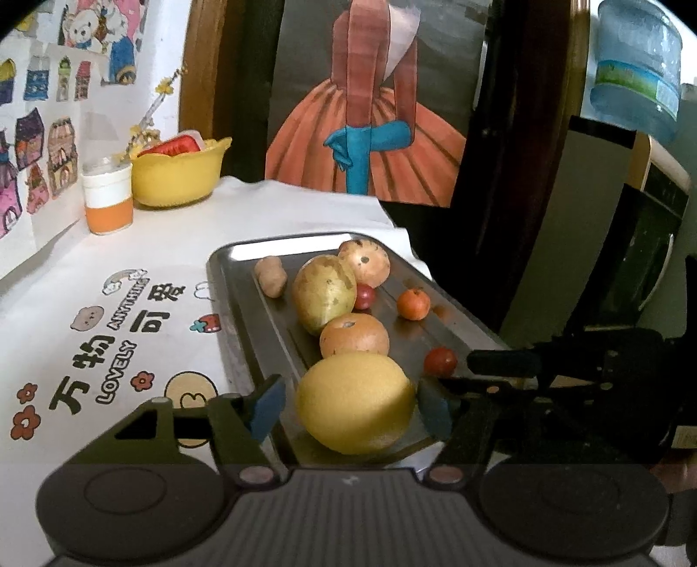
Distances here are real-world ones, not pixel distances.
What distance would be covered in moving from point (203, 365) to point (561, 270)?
808mm

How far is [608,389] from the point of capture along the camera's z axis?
0.116 m

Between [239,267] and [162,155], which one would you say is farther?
[162,155]

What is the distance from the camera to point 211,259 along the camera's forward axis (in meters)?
0.324

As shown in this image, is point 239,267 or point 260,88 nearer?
point 239,267

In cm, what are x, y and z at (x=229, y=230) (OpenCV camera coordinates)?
(-17.1, -10.2, 42.2)

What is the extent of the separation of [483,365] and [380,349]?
69 millimetres

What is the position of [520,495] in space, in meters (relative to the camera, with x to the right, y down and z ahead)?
(0.032, 0.036, 0.047)

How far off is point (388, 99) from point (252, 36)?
42.5 centimetres

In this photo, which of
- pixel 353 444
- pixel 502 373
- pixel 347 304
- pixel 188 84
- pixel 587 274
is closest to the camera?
pixel 353 444

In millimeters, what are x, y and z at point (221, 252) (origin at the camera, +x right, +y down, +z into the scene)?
(-145, -56, 336)

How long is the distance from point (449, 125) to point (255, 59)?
1.972 ft

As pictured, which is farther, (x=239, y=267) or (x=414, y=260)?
(x=414, y=260)

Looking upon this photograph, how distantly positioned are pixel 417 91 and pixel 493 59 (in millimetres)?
307

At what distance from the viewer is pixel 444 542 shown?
38mm

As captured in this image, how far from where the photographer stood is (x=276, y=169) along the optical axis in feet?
2.776

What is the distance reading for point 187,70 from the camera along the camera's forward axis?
1.550 feet

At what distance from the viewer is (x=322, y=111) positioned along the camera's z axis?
774 millimetres

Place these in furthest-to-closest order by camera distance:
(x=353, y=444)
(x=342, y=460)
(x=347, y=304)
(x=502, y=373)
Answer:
(x=347, y=304) → (x=502, y=373) → (x=342, y=460) → (x=353, y=444)

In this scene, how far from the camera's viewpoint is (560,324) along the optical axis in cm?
69.8

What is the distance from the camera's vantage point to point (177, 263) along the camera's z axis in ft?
1.084

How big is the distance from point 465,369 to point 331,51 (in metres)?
0.860

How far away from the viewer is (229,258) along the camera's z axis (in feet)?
1.121
